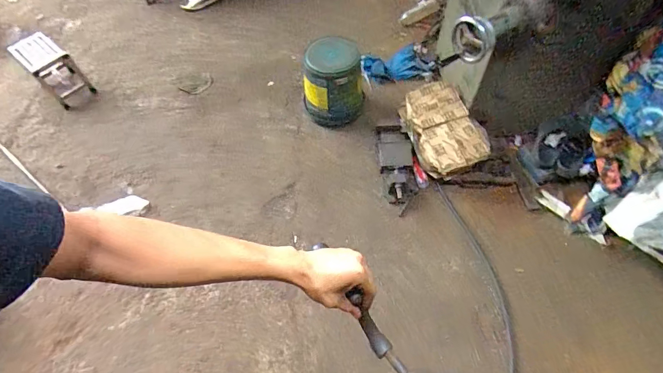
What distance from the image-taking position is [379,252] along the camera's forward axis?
1.52m

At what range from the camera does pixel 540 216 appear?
1.53 meters

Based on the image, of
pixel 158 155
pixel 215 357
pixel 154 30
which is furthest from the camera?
pixel 154 30

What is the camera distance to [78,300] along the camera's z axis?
4.303ft

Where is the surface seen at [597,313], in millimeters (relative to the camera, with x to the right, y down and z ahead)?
(980, 469, 1381)

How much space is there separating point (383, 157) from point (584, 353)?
103.2 cm

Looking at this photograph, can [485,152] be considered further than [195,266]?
Yes

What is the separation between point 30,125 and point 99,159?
1.311 feet

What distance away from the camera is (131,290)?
4.429 feet

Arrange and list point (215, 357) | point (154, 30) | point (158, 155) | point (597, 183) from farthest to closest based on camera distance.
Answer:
point (154, 30) > point (158, 155) > point (597, 183) > point (215, 357)

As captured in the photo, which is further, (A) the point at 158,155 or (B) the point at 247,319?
(A) the point at 158,155

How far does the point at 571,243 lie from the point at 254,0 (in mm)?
1895

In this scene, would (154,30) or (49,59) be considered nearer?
(49,59)

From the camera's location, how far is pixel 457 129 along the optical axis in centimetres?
157.8

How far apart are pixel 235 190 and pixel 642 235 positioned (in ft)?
4.98

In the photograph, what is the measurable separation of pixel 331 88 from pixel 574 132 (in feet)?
3.36

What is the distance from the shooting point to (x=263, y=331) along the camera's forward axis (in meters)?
1.35

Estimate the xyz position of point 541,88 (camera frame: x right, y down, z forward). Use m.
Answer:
(0.846, -0.394, 1.509)

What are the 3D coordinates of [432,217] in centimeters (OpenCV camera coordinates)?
(42.1, 13.0, 156.5)

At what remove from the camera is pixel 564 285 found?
57.52 inches

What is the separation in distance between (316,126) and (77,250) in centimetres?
147.2

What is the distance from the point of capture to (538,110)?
156.0 centimetres

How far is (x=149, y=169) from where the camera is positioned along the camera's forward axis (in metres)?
1.68
